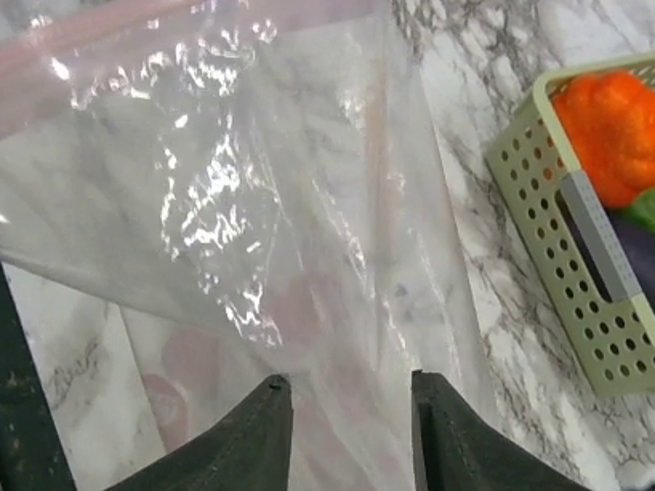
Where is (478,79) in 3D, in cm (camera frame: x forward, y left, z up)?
(47.9, -11.4, 12.5)

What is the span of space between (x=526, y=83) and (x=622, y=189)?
6.13 inches

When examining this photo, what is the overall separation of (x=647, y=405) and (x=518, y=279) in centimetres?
13.0

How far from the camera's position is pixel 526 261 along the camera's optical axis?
0.431 m

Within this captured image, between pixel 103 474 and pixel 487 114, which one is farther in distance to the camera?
pixel 487 114

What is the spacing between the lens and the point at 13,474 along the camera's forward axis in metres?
0.307

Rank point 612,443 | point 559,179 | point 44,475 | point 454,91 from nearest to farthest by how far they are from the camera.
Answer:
point 44,475 → point 559,179 → point 612,443 → point 454,91

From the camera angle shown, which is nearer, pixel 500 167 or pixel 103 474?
pixel 103 474

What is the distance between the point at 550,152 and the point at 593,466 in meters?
0.205

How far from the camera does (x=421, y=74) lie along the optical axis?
18.32 inches

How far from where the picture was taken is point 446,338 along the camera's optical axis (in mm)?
392

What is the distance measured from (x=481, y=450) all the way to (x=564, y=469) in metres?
0.338

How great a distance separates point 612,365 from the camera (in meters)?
0.379

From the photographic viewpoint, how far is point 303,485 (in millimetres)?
336

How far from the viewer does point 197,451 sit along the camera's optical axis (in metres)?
0.095

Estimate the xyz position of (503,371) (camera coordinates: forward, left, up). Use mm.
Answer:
(396, -115, -82)

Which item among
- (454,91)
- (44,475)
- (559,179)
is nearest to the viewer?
(44,475)

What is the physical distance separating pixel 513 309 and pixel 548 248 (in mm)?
47

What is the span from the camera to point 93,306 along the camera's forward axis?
1.133ft

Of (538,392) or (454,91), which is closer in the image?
(538,392)

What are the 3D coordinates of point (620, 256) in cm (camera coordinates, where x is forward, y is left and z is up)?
(34.6, -16.7, -0.6)

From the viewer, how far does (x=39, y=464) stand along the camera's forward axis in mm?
311
